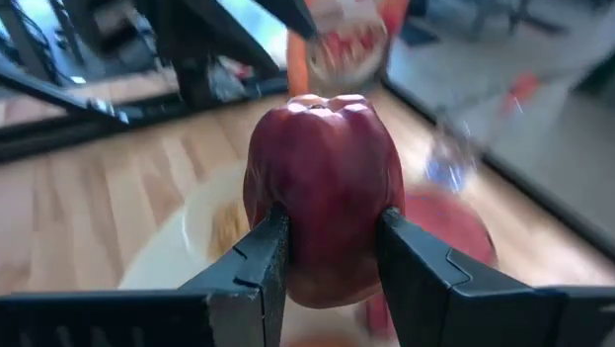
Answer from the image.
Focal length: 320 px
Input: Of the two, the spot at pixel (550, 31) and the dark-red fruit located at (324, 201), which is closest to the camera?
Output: the dark-red fruit located at (324, 201)
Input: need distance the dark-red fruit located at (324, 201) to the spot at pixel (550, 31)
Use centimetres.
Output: 457.9 cm
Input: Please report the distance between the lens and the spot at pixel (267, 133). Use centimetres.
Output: 11.7 cm
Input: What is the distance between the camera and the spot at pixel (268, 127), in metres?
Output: 0.118 m
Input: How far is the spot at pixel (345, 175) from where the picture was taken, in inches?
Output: 4.1 in
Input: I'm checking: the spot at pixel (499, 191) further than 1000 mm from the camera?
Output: no
